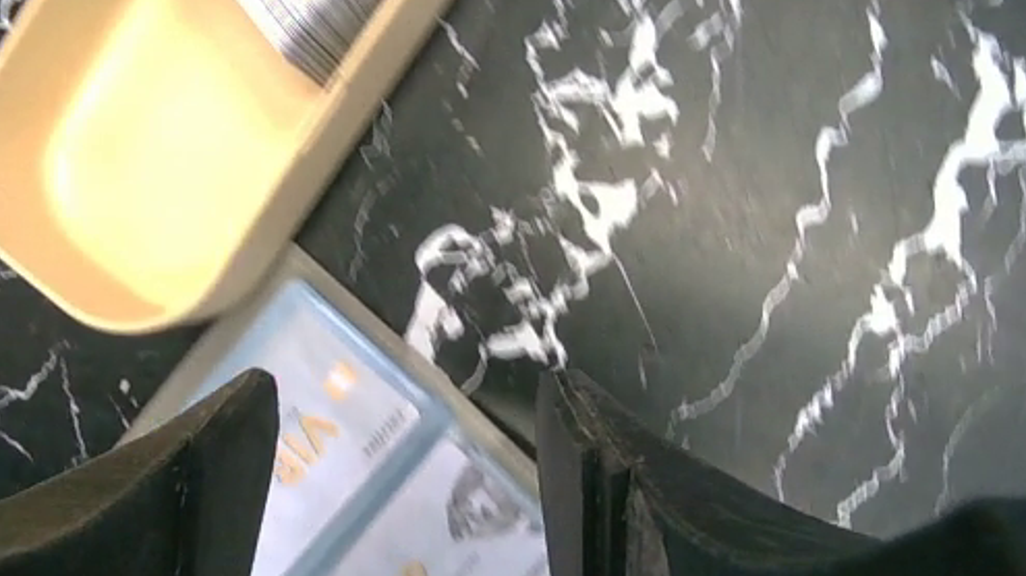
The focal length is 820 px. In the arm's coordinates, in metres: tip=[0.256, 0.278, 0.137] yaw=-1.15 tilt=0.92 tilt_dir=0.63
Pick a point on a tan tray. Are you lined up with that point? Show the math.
Tan tray: at (146, 148)
Going straight down, the gripper lands at: (507, 348)
Gap right in the image ≈ -0.126 m
Gap up in the image ≈ 0.068 m
Image right, in the arm's axes = (cos(yaw), sin(yaw)) = (cos(-1.15), sin(-1.15)) = (0.408, -0.913)
Image up, in the arm's axes = (-sin(yaw), cos(yaw)) = (0.913, 0.408)
Move = gap right · image right + gap up · image up = -0.126 · (0.408, -0.913) + 0.068 · (0.913, 0.408) = (0.011, 0.143) m
New position = tip + move = (0.256, 0.278) + (0.011, 0.143) = (0.267, 0.421) m
Length of the move = √(0.011² + 0.143²) = 0.143 m
Lined up (within 0.02 m)? 0.143 ≥ 0.02, so no
